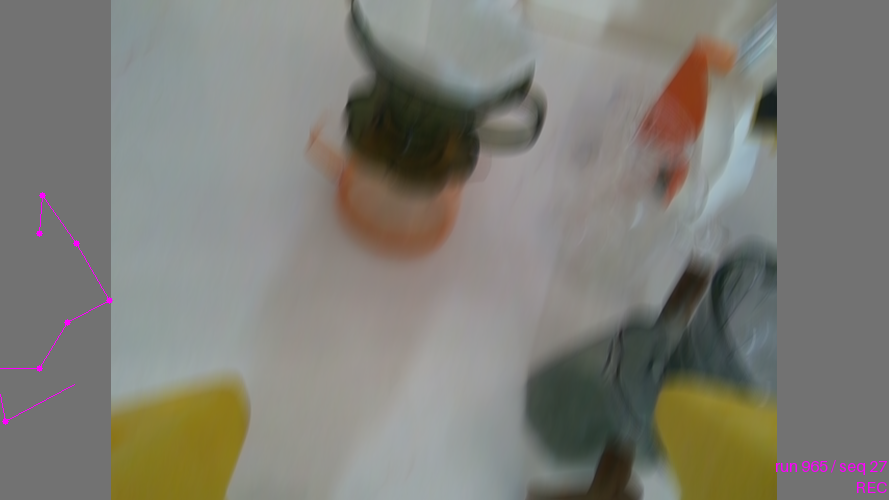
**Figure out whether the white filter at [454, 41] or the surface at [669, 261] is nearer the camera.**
Closer: the white filter at [454, 41]

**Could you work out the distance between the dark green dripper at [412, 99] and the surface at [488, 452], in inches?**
The distance is about 9.2 inches.

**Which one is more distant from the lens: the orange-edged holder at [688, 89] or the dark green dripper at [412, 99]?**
The orange-edged holder is deeper.

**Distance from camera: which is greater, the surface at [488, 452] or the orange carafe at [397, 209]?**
The orange carafe at [397, 209] sits farther back.

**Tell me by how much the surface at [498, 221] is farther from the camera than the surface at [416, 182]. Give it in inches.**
By about 5.2 inches.

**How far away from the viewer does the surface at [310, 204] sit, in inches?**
13.1 inches from the camera.

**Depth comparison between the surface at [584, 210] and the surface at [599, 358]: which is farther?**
I think the surface at [584, 210].

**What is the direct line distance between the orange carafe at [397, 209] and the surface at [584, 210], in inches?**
approx 8.4 inches

